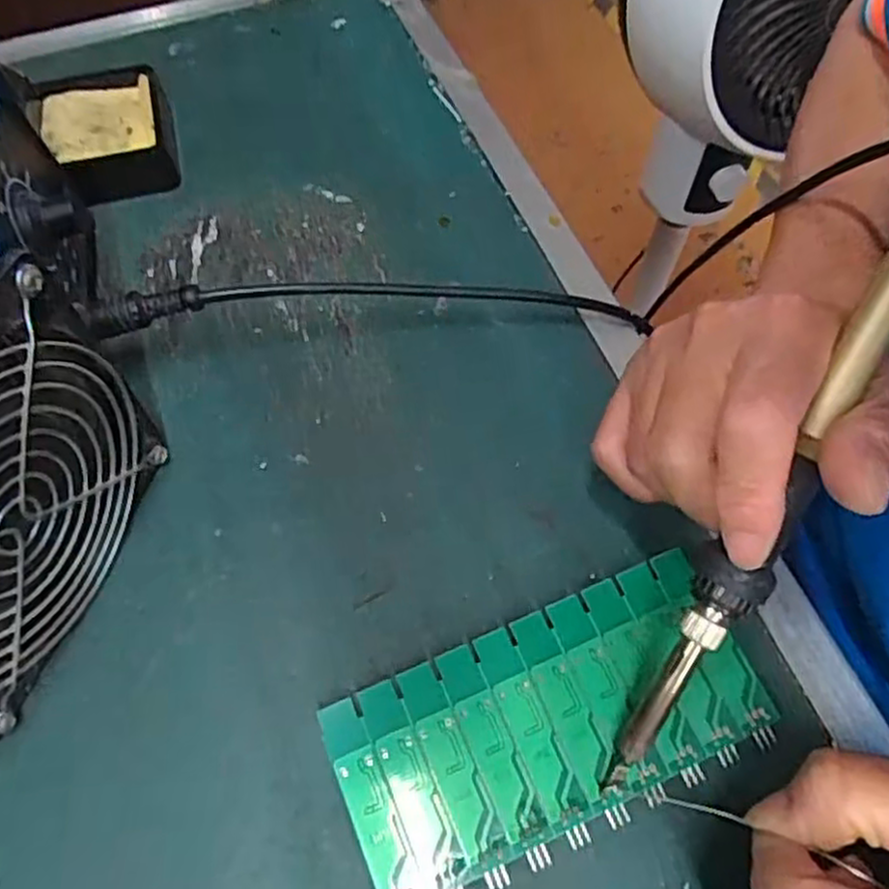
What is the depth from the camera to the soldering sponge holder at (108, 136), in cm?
38.1
